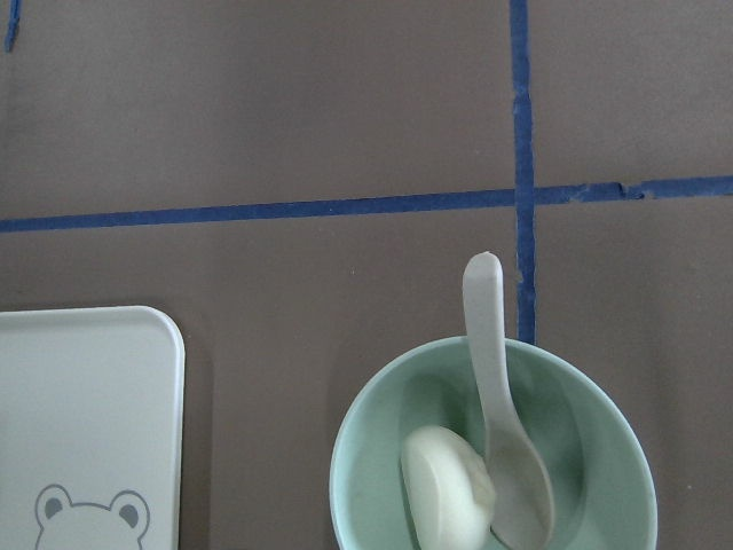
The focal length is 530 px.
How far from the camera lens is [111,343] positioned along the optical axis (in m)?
0.360

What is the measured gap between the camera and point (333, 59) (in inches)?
13.42

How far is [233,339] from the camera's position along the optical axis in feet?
1.100

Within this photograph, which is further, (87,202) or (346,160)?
(87,202)

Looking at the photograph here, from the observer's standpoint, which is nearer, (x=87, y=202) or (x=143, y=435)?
(x=143, y=435)

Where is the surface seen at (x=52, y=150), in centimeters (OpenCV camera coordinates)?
(-24.2, -9.4, 40.5)

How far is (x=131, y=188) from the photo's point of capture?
0.376 meters

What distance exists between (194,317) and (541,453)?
224mm

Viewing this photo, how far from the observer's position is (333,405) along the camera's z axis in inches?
12.18

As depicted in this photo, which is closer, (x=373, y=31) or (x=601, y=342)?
(x=601, y=342)

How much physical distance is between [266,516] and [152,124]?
0.902 ft

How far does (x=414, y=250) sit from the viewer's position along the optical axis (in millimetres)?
307

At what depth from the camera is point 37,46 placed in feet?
1.396

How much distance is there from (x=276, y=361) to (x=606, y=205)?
20.7 cm

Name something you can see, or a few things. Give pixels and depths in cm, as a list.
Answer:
- bowl [372, 464]: 26.4 cm

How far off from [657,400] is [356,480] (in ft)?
0.502

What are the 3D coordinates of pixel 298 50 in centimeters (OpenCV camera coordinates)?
(-4.6, -14.7, 35.0)

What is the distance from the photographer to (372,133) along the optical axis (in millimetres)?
326
